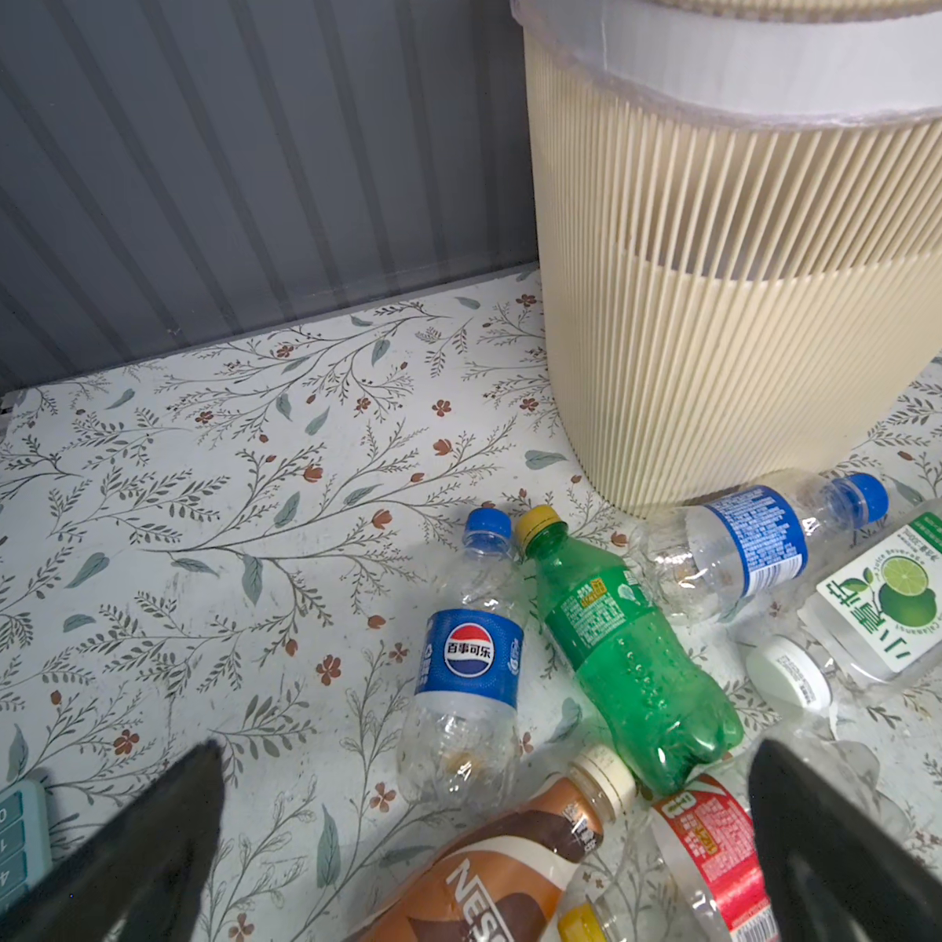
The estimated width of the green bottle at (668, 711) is 0.054 metres.
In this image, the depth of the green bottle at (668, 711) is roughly 0.257 metres.
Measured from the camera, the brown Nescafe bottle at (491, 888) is 0.227 metres away.
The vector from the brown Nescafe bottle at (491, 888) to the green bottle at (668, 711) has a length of 0.109 metres.
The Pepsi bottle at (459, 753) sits 0.256 metres from the camera.
